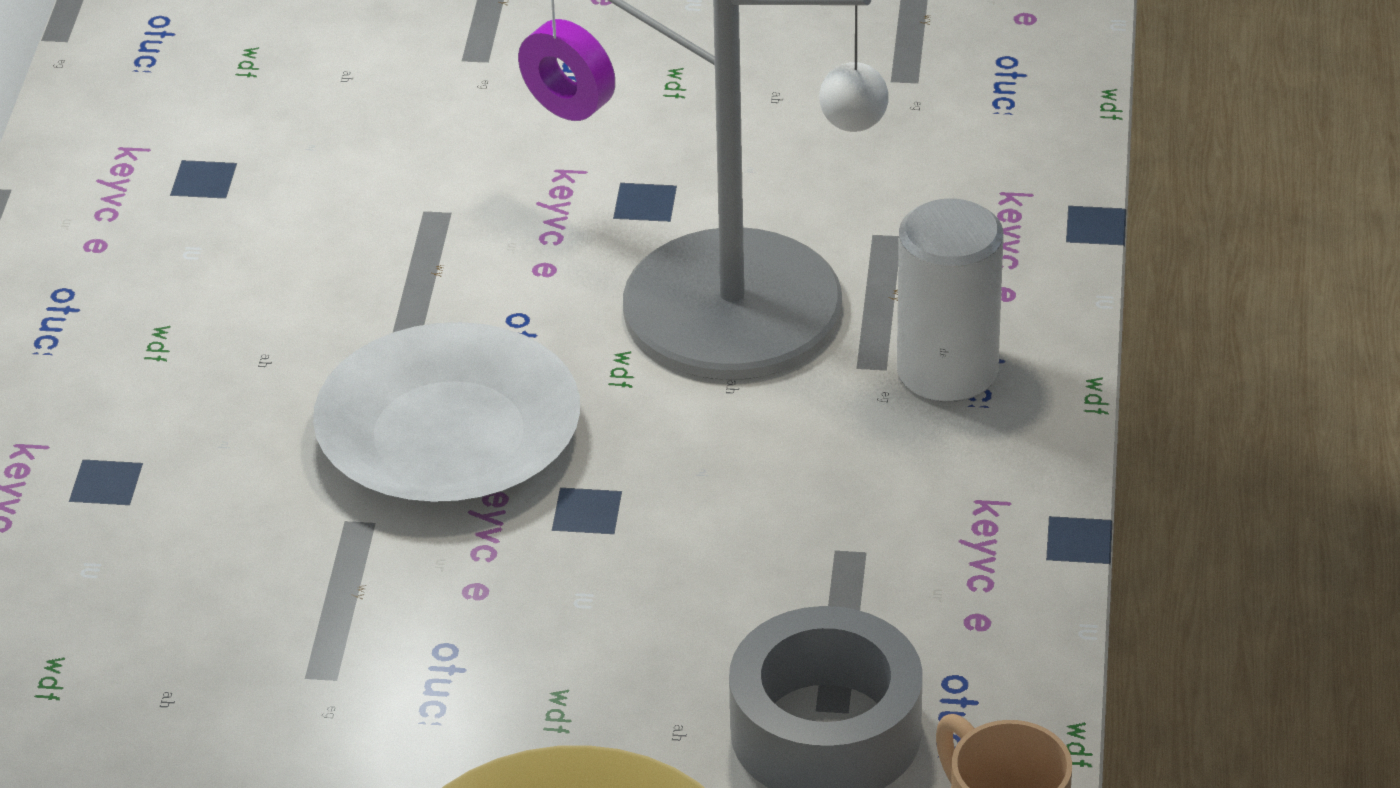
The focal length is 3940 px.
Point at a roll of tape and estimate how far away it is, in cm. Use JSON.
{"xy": [825, 660], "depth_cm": 234.4}
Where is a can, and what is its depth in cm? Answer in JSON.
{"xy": [949, 299], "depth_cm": 248.1}
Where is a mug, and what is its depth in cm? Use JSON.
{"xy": [1002, 755], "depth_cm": 223.9}
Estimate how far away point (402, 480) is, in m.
2.488
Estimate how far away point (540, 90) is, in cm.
260.4
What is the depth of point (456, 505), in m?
2.481
